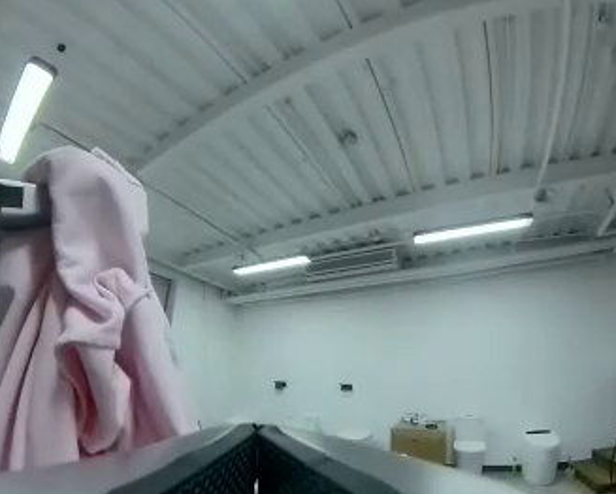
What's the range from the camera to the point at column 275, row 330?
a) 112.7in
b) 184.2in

b)

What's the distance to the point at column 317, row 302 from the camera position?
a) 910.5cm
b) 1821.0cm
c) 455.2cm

c)

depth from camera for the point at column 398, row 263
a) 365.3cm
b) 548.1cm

a)

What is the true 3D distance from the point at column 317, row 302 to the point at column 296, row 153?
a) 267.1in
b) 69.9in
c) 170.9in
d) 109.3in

d)

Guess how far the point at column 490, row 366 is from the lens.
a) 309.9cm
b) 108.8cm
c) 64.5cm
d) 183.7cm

a)

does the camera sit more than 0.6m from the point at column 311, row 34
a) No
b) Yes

b)

